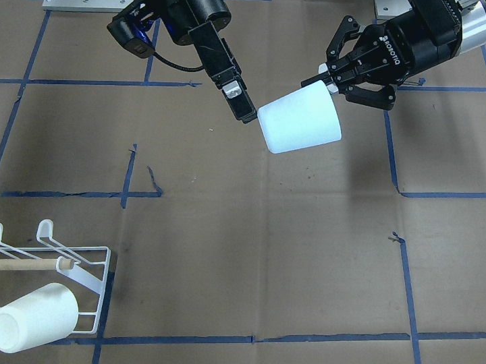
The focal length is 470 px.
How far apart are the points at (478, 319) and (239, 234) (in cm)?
41.7
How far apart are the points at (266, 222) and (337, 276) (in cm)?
15.3
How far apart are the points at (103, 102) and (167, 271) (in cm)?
37.1
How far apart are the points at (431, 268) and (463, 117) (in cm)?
32.1
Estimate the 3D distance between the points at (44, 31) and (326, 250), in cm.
75.6
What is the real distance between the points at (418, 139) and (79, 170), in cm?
64.3
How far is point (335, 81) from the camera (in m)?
0.561
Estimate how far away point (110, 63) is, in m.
0.982
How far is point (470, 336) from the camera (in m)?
0.750
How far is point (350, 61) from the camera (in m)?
0.562
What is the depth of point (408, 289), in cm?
77.9
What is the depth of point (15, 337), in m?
0.578
